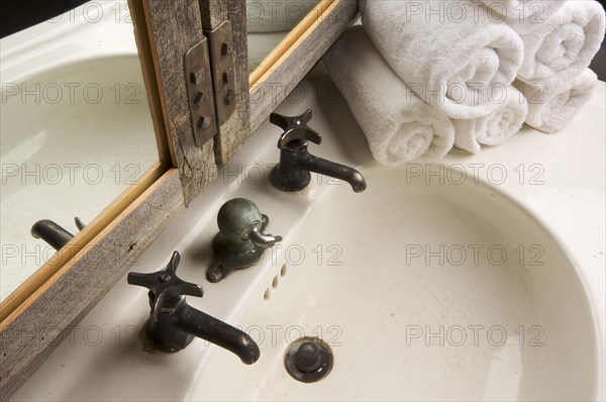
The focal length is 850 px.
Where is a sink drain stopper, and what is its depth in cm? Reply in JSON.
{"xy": [308, 360], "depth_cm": 95.5}
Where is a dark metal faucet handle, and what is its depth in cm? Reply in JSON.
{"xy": [165, 286], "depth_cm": 76.2}
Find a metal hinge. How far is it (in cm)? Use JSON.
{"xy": [211, 82], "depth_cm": 77.5}
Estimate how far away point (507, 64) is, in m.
0.92
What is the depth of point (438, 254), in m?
1.06
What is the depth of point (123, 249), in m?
0.76
